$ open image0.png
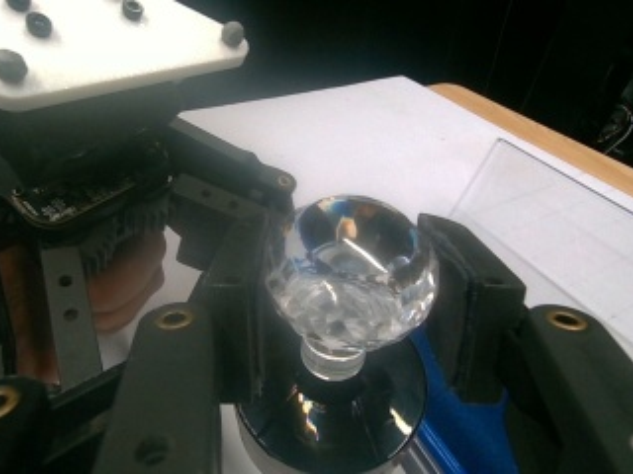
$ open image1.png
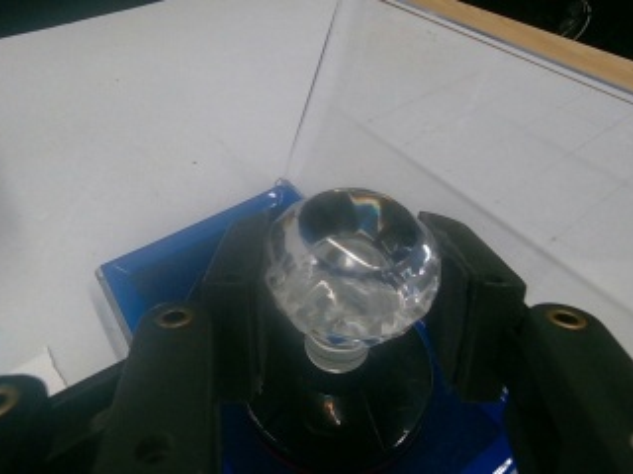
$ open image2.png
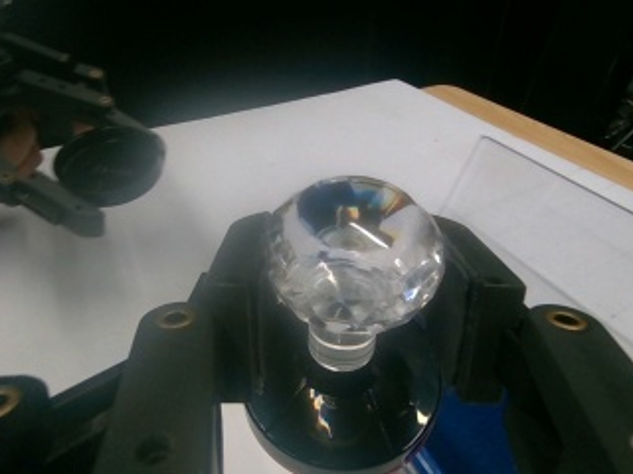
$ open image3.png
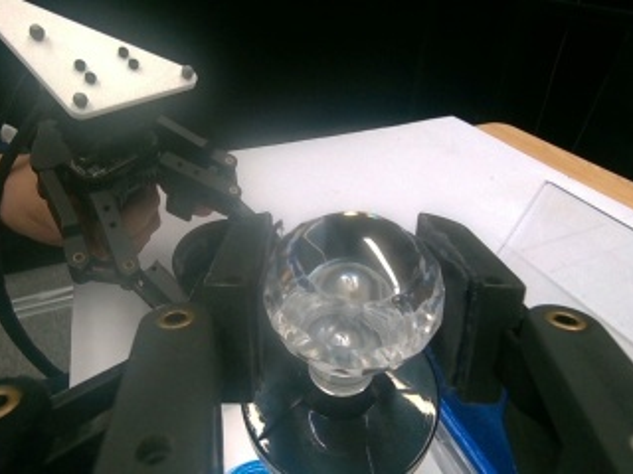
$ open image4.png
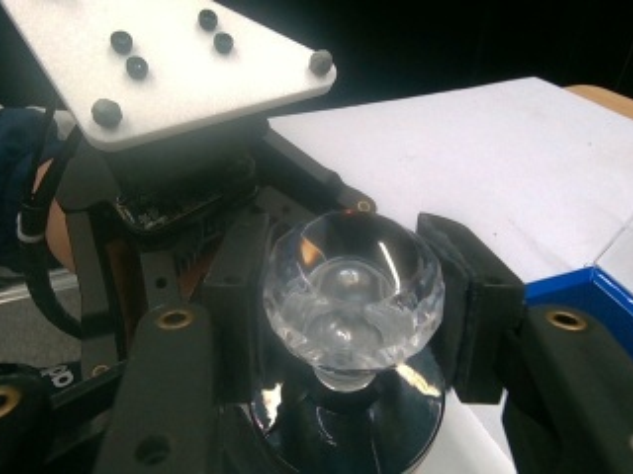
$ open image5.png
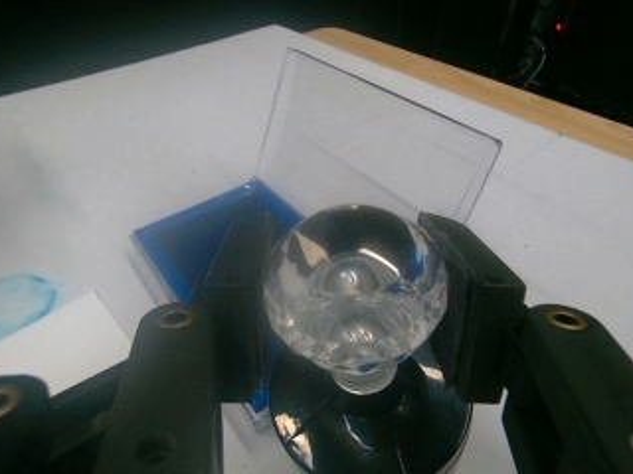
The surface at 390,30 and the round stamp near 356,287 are 1481 mm apart.
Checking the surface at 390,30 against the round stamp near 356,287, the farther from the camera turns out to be the surface at 390,30.
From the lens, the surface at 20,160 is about 330 mm away.
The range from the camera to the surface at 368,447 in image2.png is 86 mm.
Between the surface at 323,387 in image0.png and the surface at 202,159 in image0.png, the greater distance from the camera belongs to the surface at 202,159 in image0.png.
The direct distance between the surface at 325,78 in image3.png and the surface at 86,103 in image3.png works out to 1098 mm.
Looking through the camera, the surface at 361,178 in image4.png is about 361 mm away.
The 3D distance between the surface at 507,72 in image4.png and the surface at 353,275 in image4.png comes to 1526 mm.
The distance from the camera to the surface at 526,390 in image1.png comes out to 67 mm.
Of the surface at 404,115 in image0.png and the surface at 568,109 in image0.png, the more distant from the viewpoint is the surface at 568,109 in image0.png.
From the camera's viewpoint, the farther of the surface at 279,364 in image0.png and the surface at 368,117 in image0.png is the surface at 368,117 in image0.png.
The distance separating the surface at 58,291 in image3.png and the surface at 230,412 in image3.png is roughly 1152 mm.
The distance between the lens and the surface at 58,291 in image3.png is 1171 mm.
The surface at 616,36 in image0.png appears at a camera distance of 1249 mm.
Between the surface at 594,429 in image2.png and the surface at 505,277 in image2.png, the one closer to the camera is the surface at 594,429 in image2.png.
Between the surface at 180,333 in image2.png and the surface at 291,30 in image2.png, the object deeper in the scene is the surface at 291,30 in image2.png.
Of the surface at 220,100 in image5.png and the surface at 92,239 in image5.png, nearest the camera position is the surface at 92,239 in image5.png.
